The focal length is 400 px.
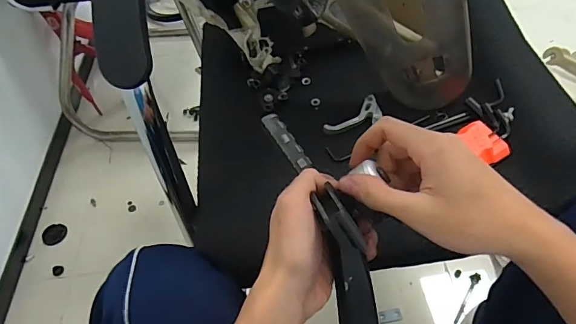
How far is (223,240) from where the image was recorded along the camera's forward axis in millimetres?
499

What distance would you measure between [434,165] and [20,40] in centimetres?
112.7

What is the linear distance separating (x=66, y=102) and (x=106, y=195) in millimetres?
302

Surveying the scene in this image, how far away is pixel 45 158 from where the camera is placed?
103.8 cm

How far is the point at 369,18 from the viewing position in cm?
46.1

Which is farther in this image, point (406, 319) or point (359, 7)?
point (406, 319)

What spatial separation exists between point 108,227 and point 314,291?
0.81 meters

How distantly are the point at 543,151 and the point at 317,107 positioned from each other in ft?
0.88

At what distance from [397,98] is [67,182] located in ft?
3.01

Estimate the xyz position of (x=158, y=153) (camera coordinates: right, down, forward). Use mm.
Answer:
(-132, -8, 415)

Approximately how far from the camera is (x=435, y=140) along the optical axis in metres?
0.28

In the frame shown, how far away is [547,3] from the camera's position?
4.833 feet

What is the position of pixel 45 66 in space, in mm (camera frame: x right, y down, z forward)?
(-664, -263, 1108)

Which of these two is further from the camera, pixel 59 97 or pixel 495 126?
pixel 59 97

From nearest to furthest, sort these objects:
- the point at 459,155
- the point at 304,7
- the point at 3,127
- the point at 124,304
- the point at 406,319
the point at 459,155 → the point at 124,304 → the point at 304,7 → the point at 406,319 → the point at 3,127

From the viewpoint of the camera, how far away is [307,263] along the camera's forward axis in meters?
0.28

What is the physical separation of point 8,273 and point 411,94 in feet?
2.90

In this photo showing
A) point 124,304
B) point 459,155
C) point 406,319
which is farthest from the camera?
point 406,319

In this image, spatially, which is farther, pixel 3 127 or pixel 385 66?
pixel 3 127

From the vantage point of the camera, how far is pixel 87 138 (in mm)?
1175

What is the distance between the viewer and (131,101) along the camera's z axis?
0.38 meters

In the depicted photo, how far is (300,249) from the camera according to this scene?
0.28 meters

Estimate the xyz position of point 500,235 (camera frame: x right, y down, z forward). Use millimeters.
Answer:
(134, 46, 255)
